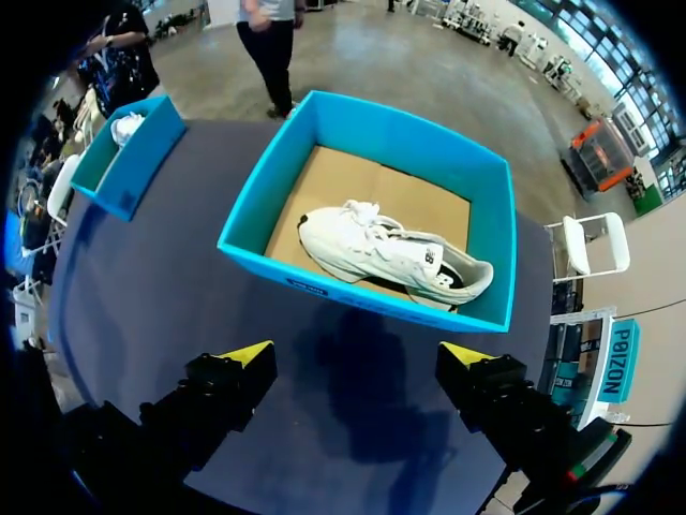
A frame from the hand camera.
1. Which of the surface at (175, 254) and the surface at (236, 220) is at the front, depth-wise?
the surface at (236, 220)
2. the depth at the surface at (531, 287)?
41.6 centimetres
3. Which would the camera see as farther away: the surface at (220, 172) or the surface at (295, 143)?
the surface at (220, 172)
4. Along the viewing direction, how far away is the surface at (406, 437)?
31.1 centimetres
5. What's the z-distance of the surface at (526, 291) from the camera?
41.1 centimetres
